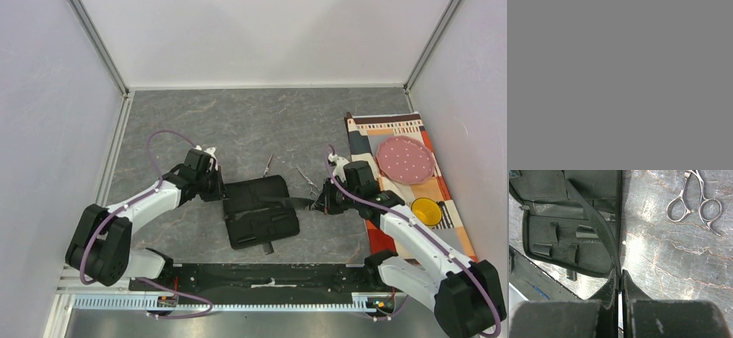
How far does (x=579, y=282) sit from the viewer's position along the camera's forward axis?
29.7 cm

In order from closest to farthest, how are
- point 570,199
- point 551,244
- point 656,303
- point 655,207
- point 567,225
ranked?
1. point 656,303
2. point 655,207
3. point 570,199
4. point 567,225
5. point 551,244

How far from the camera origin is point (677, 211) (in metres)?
0.181

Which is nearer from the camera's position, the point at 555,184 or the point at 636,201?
the point at 636,201

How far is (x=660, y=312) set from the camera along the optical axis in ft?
0.107

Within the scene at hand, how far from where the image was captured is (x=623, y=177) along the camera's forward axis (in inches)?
8.16

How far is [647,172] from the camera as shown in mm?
190

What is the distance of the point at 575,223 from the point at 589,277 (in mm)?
101

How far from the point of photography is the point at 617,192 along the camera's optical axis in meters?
0.212

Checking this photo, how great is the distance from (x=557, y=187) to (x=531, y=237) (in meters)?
0.135

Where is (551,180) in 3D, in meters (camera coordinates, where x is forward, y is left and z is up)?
(0.248, 0.117, 0.125)

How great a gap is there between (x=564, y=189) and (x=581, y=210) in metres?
0.045

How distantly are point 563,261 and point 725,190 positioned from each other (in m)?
0.277

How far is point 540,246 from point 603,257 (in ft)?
0.504

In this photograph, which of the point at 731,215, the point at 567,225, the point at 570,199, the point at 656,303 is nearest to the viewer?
the point at 656,303

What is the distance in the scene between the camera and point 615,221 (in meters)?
0.221

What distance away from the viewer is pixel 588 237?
24.5 centimetres

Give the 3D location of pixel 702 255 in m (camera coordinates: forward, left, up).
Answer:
(0.177, -0.099, -0.002)

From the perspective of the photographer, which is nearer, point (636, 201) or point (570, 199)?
point (636, 201)

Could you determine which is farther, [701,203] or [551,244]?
[551,244]

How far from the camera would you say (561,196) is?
25.1 cm

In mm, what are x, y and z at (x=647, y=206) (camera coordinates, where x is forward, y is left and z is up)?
(199, -35, 65)

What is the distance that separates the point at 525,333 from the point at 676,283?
0.196 meters
